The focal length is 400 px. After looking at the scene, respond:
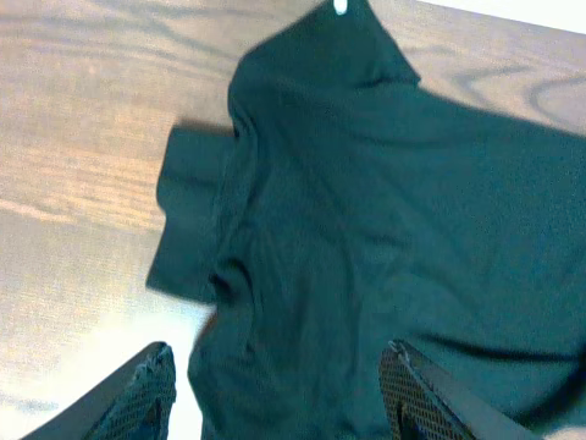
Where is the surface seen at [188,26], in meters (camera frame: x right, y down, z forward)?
(-0.126, -0.234, 0.472)

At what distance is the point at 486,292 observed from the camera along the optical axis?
0.47 metres

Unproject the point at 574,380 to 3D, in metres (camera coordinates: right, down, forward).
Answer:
(0.324, 0.185, 0.466)

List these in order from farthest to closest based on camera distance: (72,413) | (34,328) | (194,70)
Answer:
(194,70) > (34,328) > (72,413)

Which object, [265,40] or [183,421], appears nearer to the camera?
[183,421]

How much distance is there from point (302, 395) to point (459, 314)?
0.663 feet

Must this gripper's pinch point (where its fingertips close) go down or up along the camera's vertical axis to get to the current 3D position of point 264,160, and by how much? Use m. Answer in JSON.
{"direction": "up", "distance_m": 0.101}

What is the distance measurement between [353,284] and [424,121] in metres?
0.21

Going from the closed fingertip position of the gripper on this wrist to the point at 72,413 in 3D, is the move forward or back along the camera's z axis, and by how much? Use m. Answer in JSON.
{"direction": "back", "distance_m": 0.036}

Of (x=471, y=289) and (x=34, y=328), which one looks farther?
(x=471, y=289)

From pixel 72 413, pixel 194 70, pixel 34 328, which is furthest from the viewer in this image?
pixel 194 70

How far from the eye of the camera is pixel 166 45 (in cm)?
46.6

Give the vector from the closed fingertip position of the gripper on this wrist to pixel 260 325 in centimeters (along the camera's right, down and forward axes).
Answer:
(-3.1, 8.1, 33.4)

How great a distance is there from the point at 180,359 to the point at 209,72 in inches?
13.00

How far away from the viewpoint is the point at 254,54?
47.6cm

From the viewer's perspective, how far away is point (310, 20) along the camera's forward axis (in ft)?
1.61

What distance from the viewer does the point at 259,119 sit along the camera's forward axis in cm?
46.0

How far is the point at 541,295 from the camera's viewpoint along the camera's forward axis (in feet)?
1.57

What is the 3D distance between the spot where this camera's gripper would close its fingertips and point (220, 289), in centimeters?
33.9

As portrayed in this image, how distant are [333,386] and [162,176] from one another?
0.29 m

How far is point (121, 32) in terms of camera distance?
0.46 metres

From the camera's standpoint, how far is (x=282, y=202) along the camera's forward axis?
452 millimetres

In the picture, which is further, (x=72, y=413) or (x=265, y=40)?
(x=265, y=40)

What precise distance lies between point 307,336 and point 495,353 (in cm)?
21.9

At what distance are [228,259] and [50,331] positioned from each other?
0.673 ft

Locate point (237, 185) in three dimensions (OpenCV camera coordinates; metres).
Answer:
(-0.061, -0.038, 0.430)

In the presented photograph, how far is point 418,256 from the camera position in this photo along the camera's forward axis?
46.7cm
